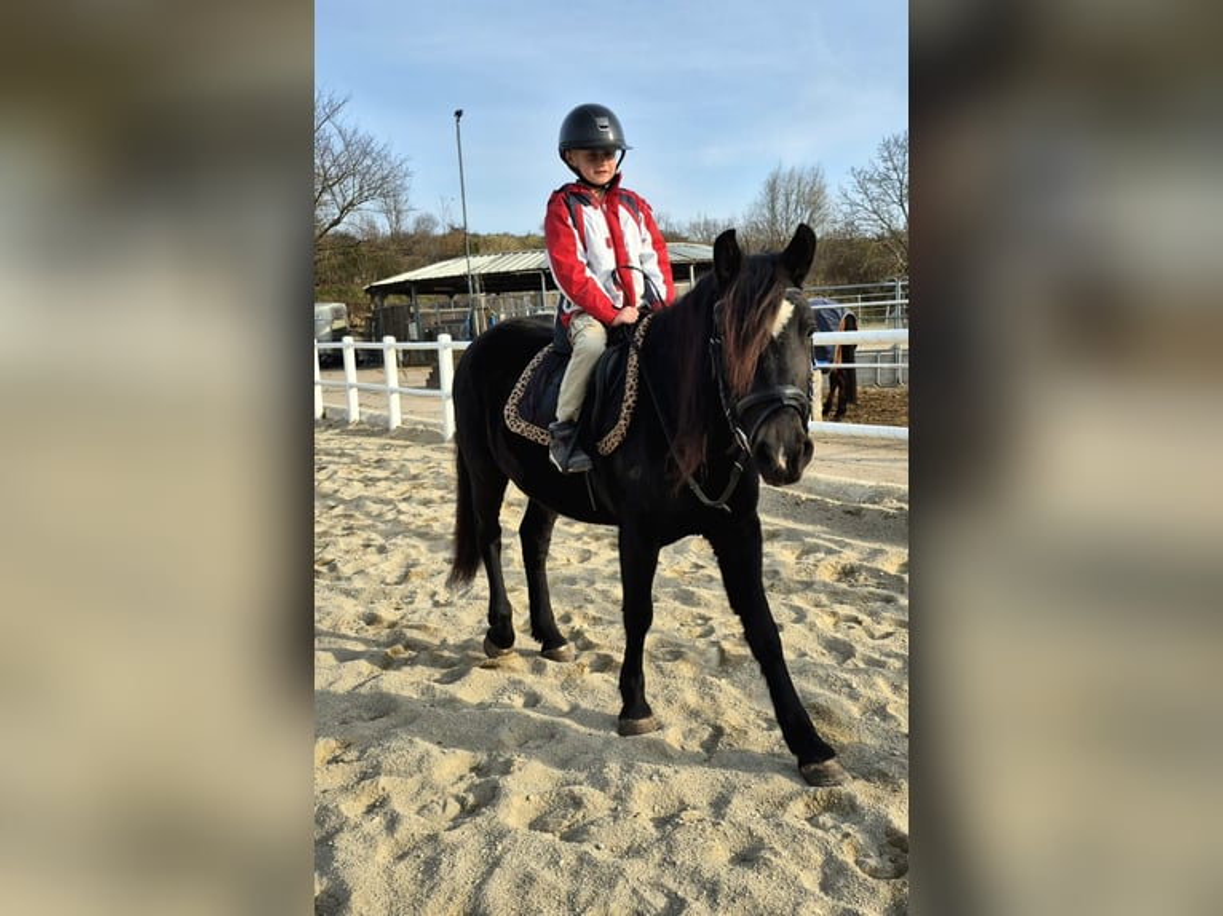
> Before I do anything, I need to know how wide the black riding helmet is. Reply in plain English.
The black riding helmet: about 0.21 metres.
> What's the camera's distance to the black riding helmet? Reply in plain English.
3.60 metres, roughly.
